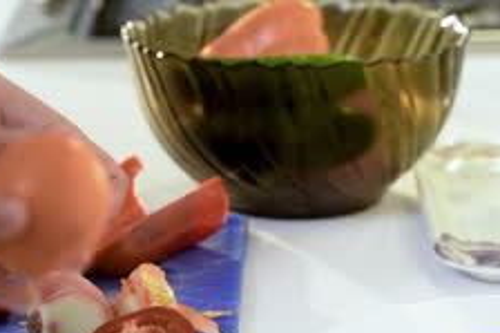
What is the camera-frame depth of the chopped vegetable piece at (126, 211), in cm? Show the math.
Edge pixels: (131, 155), (108, 246)
Actual span parallel to the image plane: about 8.4 cm
Apparent span = sqrt((131 - 108)^2 + (246 - 155)^2) = 94 px
Focal length: about 1490 px
Depth = focal length * actual span / apparent span = 1490 * 8.4 / 94 = 133.1 cm
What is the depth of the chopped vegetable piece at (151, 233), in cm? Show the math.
Edge pixels: (93, 273), (227, 193)
Actual span parallel to the image plane: about 14.0 cm
Apparent span = sqrt((227 - 93)^2 + (273 - 193)^2) = 156 px
Depth = focal length * actual span / apparent span = 1490 * 14.0 / 156 = 133.7 cm
